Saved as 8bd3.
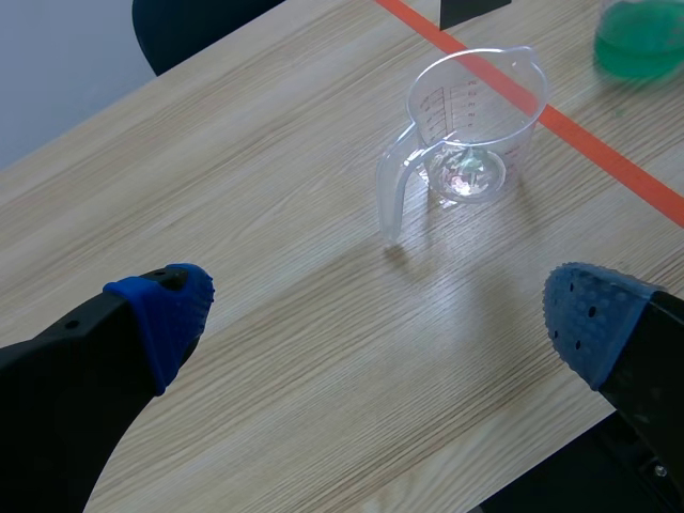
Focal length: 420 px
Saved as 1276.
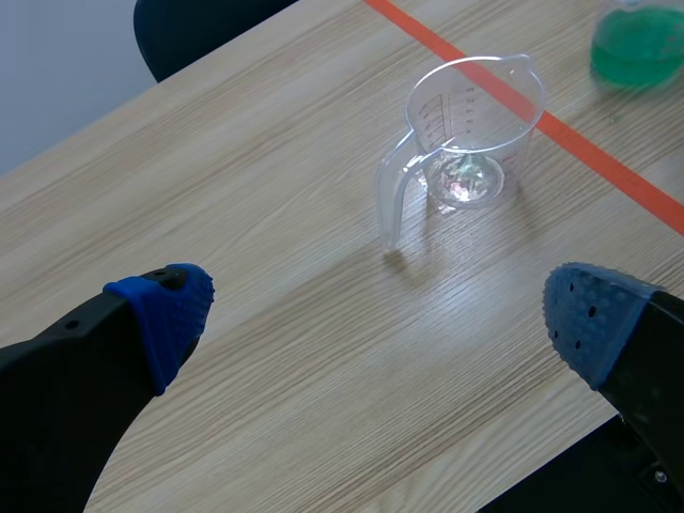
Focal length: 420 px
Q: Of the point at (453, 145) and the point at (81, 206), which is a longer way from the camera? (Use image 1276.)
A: the point at (81, 206)
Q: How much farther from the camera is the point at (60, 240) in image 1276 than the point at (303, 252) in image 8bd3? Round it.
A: 9 centimetres
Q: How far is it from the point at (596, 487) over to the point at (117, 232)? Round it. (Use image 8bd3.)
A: 55 centimetres
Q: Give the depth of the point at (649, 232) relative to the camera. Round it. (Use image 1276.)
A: 30 centimetres
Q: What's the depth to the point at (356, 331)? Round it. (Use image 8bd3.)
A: 31 centimetres
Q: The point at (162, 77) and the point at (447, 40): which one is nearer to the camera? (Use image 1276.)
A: the point at (447, 40)
